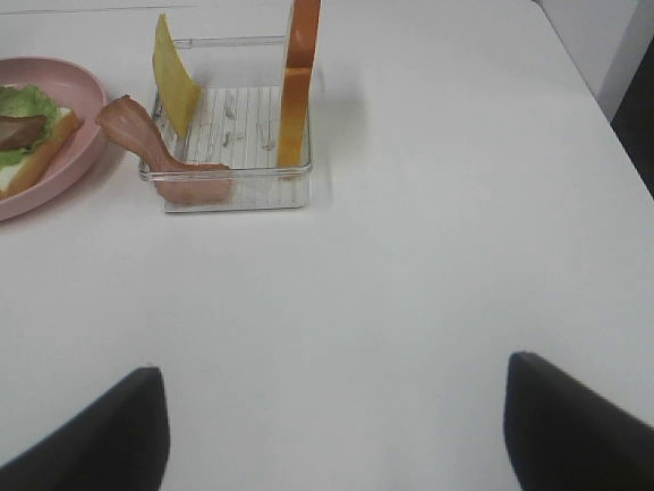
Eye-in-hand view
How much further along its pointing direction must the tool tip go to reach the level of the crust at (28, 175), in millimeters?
~368 mm
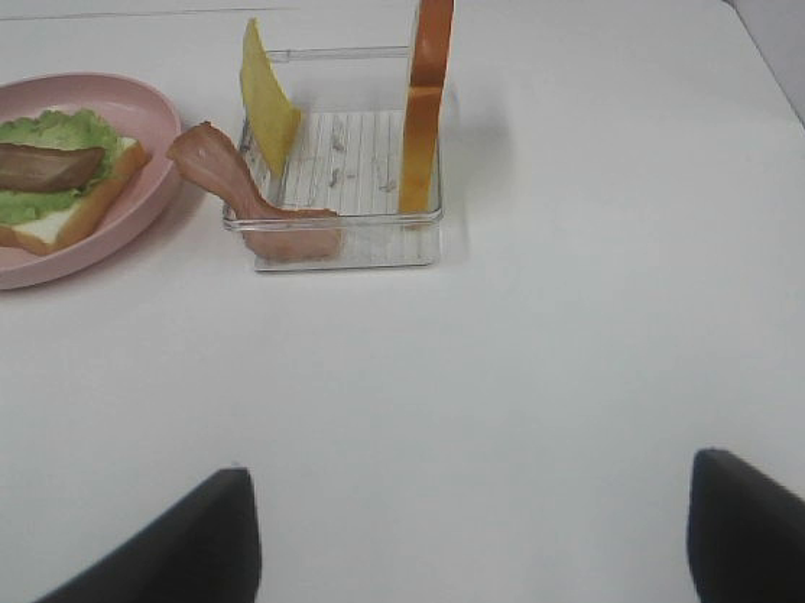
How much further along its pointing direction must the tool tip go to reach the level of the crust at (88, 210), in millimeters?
~375 mm
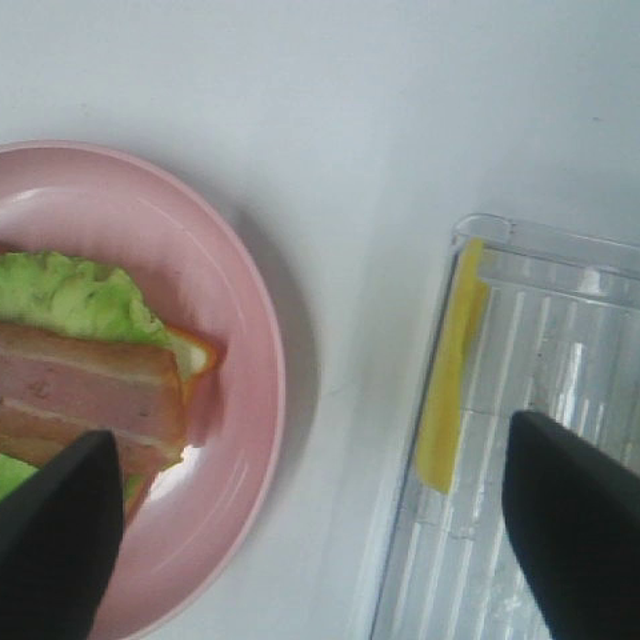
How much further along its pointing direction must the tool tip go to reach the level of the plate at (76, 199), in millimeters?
~186 mm
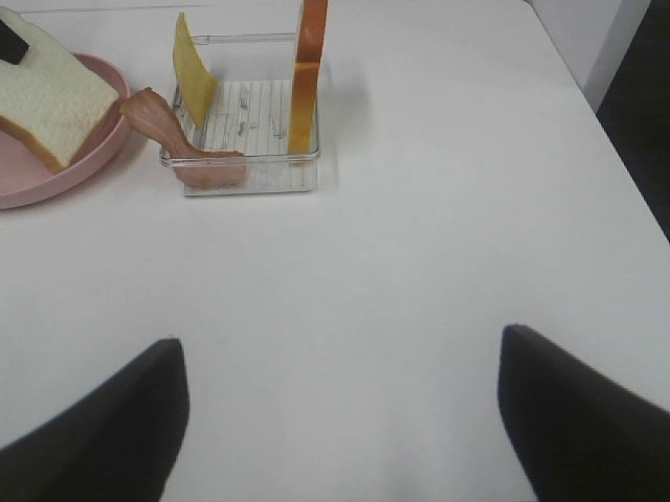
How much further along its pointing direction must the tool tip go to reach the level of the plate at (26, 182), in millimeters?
~356 mm
